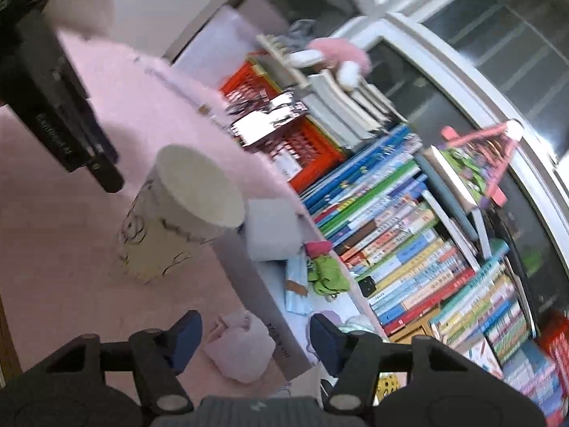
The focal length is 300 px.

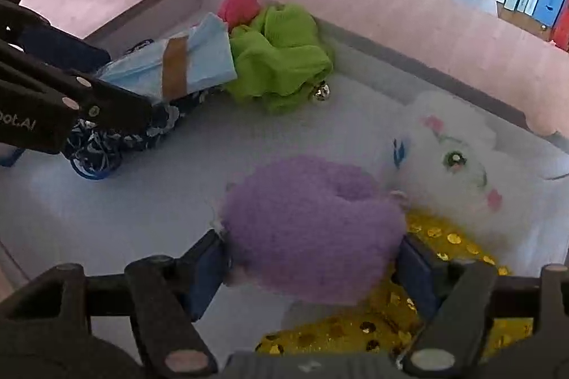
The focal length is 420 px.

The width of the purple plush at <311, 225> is 2.2 in.
